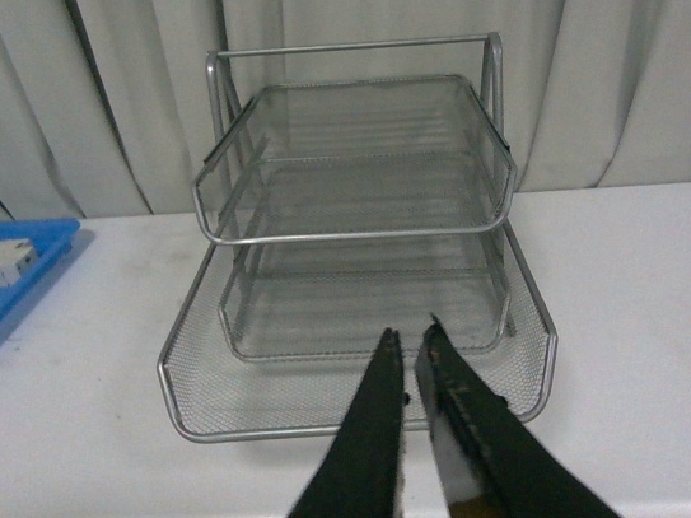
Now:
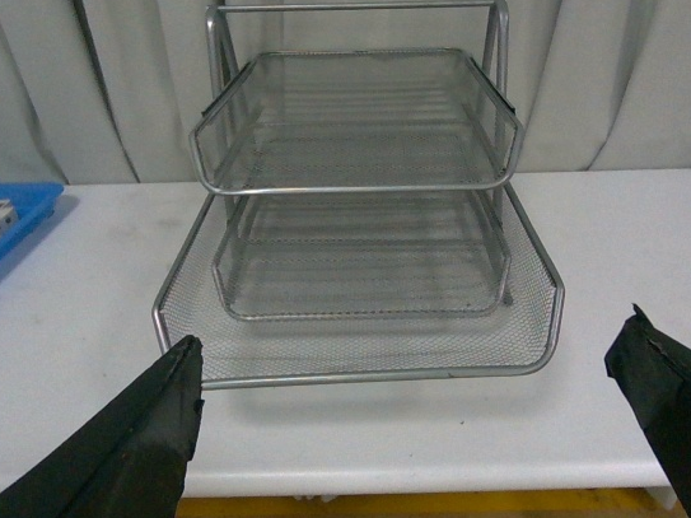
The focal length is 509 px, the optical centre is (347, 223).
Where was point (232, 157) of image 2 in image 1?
[235, 199]
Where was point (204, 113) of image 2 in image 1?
[206, 161]
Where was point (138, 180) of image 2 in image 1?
[150, 211]
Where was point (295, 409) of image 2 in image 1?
[301, 449]
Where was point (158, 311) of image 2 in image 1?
[162, 365]
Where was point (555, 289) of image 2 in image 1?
[548, 336]
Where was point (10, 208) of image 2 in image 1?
[30, 247]
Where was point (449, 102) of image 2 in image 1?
[452, 126]
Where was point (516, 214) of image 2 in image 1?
[513, 254]
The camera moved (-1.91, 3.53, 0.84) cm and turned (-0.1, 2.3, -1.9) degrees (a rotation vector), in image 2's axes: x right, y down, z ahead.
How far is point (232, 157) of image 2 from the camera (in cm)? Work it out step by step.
Match in image 1: (235, 199)
Lens distortion: small
With the camera's turn undone = (235, 199) rotated by (0.1, -2.3, 1.9) degrees = (214, 194)
Shift in y = 194 - 157 = 37 px
Pixels from centre = 194 - 223 = -29 px
Depth = (focal length * move down - pixels from centre * move ahead) / shift = (509 * 3.53 - (-29) * 0.84) / 37 = (1796.77 - (-24.36)) / 37 = 1821.13 / 37 = 49.2 cm
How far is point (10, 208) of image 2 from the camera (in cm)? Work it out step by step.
Match in image 1: (30, 247)
Lens distortion: small
With the camera's turn undone = (30, 247) rotated by (0.1, -2.3, 1.9) degrees = (0, 236)
Shift in y = 236 - 208 = 28 px
Pixels from centre = 236 - 223 = 13 px
Depth = (focal length * move down - pixels from centre * move ahead) / shift = (509 * 3.53 - 13 * 0.84) / 28 = (1796.77 - 10.92) / 28 = 1785.85 / 28 = 63.8 cm
